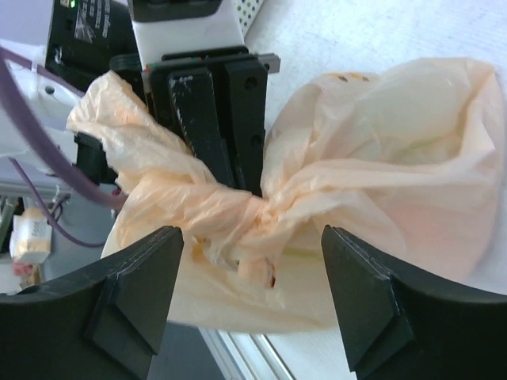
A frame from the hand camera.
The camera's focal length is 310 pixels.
How far ahead along the tool axis is the tight knot seen at (231,208) from the TCP, in centimeters? Format: JSON
=> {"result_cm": 1.4}
